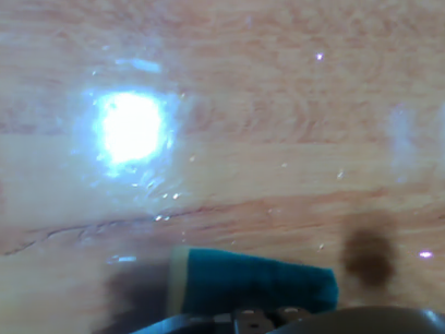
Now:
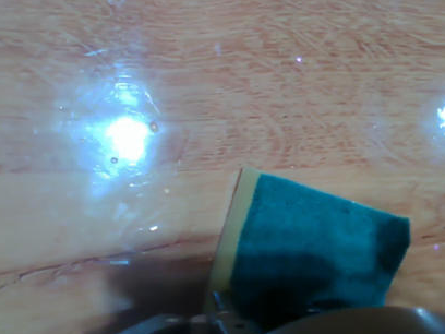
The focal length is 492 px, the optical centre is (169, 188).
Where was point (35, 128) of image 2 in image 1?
[68, 92]
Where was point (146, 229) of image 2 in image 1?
[170, 196]
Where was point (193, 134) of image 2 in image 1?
[221, 105]
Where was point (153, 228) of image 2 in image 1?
[177, 195]
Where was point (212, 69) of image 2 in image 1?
[242, 42]
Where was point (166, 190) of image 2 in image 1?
[192, 158]
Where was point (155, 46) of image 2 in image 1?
[187, 17]
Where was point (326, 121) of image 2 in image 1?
[351, 99]
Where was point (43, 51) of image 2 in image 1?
[78, 18]
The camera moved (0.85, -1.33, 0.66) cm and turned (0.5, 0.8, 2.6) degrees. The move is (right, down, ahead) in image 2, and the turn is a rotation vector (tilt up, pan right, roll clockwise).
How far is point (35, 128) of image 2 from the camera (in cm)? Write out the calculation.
In image 1: (68, 92)
Lens distortion: small
With the camera's turn undone = (68, 92) rotated by (-0.5, -0.8, -2.6) degrees = (57, 101)
Parallax in y = 101 − 128 = -27 px
Pixels from centre = 101 − 188 = -87 px
Depth = (focal length × move down − pixels from centre × move ahead) / parallax = (492 × (-1.33) − (-87) × 0.66) / (-27) = (-654.36 − (-57.42)) / (-27) = -596.94 / (-27) = 22.1 cm
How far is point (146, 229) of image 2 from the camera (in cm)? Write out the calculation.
In image 1: (170, 196)
Lens distortion: small
With the camera's turn undone = (170, 196) rotated by (-0.5, -0.8, -2.6) degrees = (164, 200)
Parallax in y = 200 − 229 = -29 px
Pixels from centre = 200 − 188 = 12 px
Depth = (focal length × move down − pixels from centre × move ahead) / parallax = (492 × (-1.33) − 12 × 0.66) / (-29) = (-654.36 − 7.92) / (-29) = -662.28 / (-29) = 22.8 cm
